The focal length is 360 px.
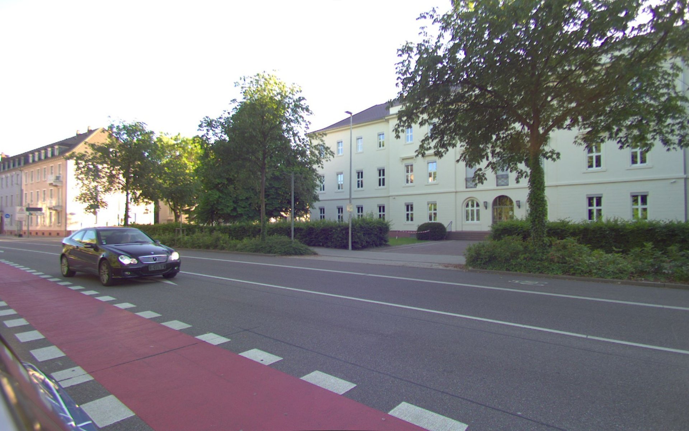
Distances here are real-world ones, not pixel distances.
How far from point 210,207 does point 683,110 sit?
102ft

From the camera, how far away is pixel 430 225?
30.7 meters

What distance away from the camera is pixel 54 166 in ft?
175

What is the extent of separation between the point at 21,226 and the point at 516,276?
7757 cm

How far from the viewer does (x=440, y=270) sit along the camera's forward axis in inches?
498

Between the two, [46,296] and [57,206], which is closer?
[46,296]

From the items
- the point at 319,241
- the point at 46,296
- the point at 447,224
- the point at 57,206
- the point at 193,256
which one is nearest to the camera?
the point at 46,296

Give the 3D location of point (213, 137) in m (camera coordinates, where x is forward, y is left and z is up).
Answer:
(21.50, 7.53, 4.48)

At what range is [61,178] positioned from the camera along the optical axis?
5172 centimetres

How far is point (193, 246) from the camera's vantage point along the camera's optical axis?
23.6 meters

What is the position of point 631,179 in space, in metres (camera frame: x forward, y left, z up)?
(25.63, -20.96, 2.42)

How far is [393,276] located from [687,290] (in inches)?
275

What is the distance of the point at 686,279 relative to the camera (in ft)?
29.9

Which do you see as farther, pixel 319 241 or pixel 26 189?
pixel 26 189

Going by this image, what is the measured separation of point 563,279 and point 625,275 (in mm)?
1553

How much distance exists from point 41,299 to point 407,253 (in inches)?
682

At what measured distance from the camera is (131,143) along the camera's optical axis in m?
29.1

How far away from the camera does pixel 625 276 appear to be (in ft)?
31.9

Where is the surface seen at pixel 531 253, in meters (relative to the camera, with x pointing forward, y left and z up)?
(11.93, -6.40, -1.25)

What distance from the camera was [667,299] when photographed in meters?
7.26

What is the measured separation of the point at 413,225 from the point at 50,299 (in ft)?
108

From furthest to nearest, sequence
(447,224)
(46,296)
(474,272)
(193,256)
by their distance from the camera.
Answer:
(447,224)
(193,256)
(474,272)
(46,296)

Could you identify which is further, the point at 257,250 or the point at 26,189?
the point at 26,189
